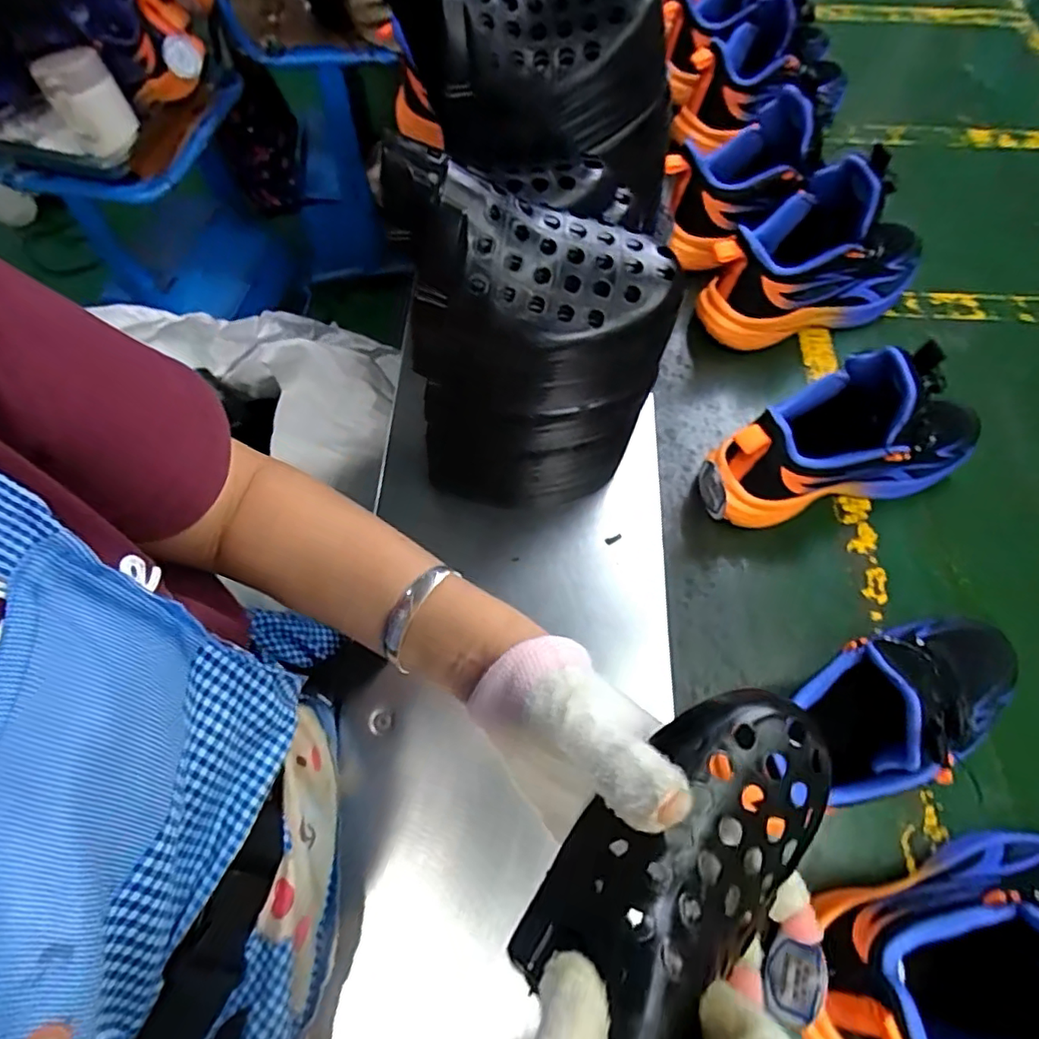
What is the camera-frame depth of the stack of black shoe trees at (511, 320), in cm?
39.7
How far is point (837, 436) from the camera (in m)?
0.423
